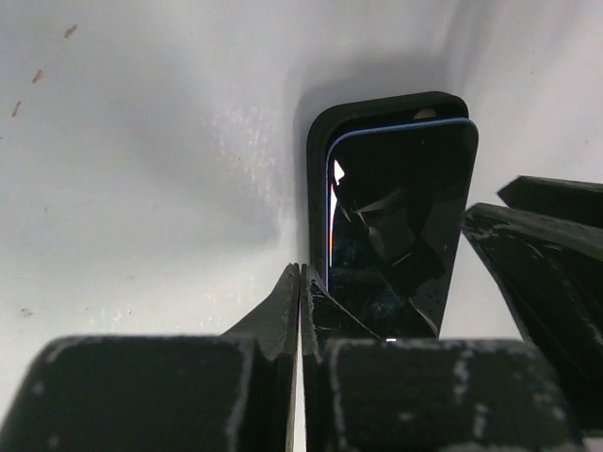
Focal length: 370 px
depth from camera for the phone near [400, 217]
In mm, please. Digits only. 162
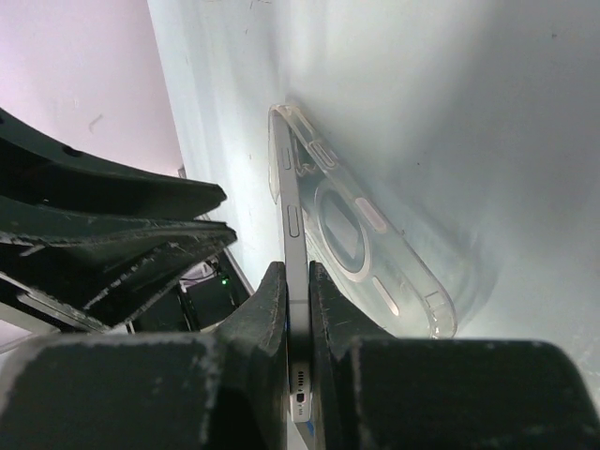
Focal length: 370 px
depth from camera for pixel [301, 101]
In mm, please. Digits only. 196
